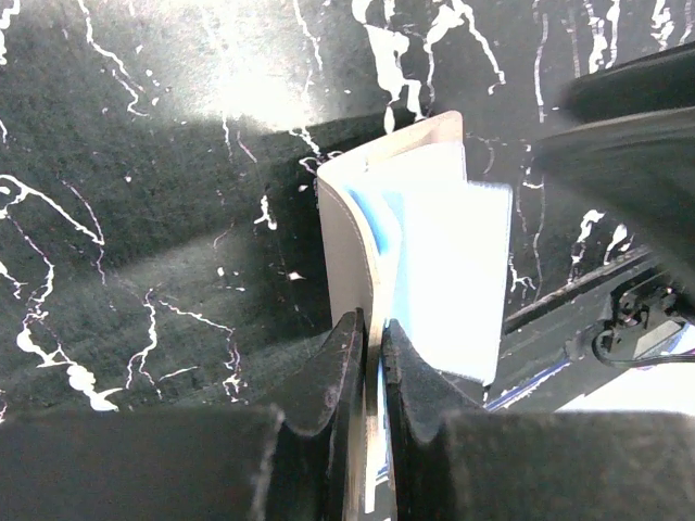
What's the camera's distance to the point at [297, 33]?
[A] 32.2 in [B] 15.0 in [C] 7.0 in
C
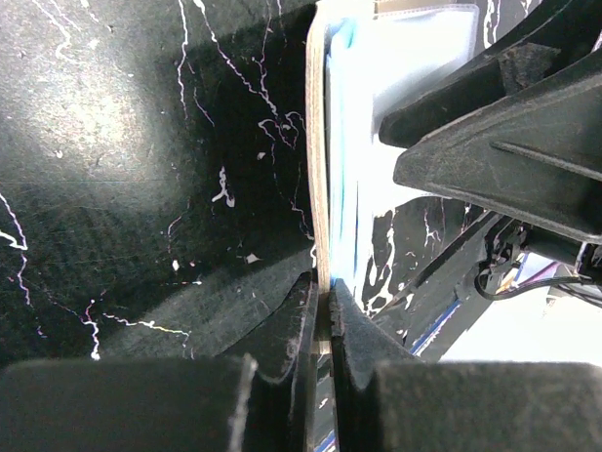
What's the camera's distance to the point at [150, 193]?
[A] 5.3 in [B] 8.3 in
A
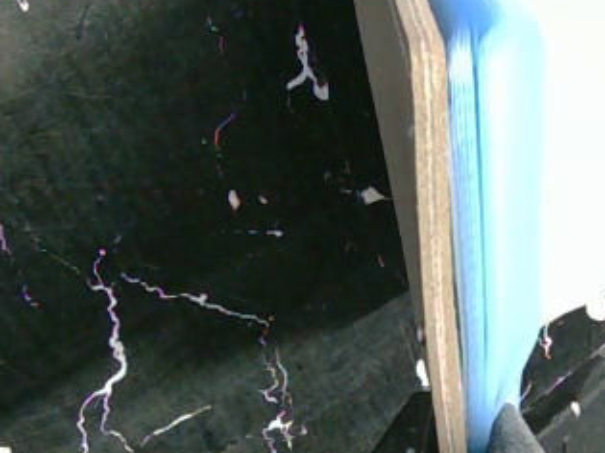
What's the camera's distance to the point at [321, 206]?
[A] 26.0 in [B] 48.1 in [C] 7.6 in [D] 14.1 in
C
